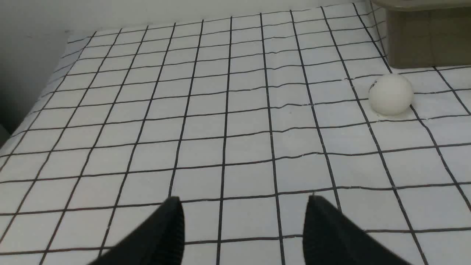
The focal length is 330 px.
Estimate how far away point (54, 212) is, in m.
0.298
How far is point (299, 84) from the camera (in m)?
0.389
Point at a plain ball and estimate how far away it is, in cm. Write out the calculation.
Pixel: (391, 92)
Edge pixels: (391, 73), (391, 115)
Apparent size = 115 − 73 = 42 px
Actual size ≈ 3.9 cm
Depth = focal length × actual size ÷ apparent size = 330 × 3.9 ÷ 42 = 30.6 cm
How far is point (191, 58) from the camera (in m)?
0.464
